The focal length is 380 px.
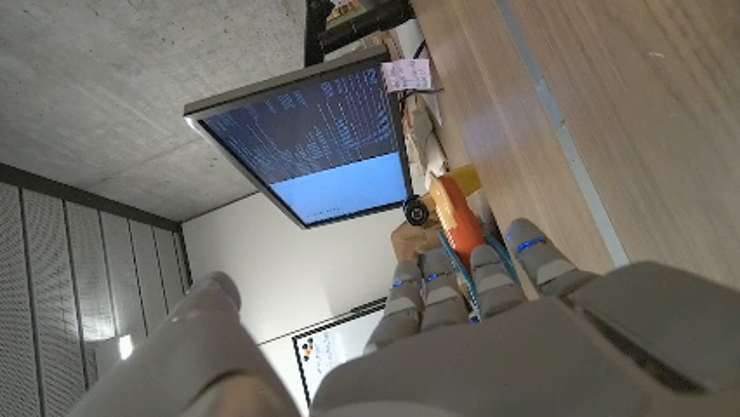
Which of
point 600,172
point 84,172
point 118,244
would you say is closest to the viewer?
point 600,172

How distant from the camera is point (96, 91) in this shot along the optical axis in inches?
53.53

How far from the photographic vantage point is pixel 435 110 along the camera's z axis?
35.58 inches

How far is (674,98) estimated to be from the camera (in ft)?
0.57

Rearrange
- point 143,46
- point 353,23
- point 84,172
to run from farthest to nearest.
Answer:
point 84,172
point 143,46
point 353,23

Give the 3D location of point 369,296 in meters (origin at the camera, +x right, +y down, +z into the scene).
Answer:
(-0.010, 0.488, 2.287)

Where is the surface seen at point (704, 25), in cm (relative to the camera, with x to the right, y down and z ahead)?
(12.0, -6.0, 14.9)

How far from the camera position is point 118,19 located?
1156 mm

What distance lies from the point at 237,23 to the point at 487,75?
1.18 meters

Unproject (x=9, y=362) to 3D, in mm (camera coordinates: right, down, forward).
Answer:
(-1281, 502, 1272)

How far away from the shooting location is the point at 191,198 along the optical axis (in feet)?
7.59

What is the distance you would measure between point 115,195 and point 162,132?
0.60m

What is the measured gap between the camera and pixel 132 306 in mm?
1903

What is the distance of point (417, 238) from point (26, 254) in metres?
1.57

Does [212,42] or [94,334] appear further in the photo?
[94,334]

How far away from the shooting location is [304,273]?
7.805 feet

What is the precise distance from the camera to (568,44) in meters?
0.24

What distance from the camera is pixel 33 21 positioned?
1073 mm

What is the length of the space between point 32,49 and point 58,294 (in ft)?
3.04

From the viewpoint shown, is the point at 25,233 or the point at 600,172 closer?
the point at 600,172

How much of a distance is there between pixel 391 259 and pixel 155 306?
137.0 cm

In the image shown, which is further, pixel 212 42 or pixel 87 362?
pixel 87 362

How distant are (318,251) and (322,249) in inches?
0.96
